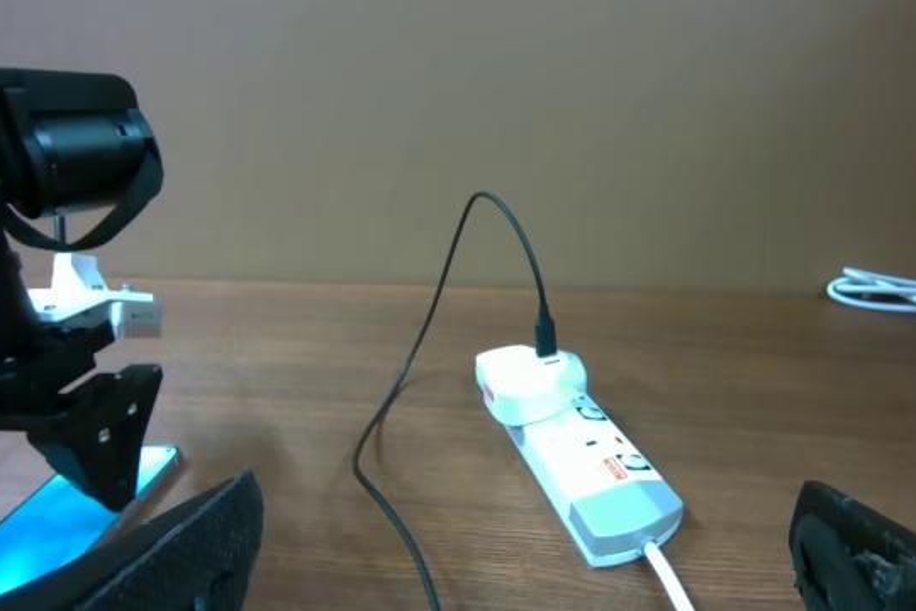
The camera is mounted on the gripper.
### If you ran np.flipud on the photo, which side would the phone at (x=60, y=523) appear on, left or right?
Left

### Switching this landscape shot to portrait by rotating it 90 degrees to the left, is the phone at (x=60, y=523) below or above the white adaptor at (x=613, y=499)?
Below

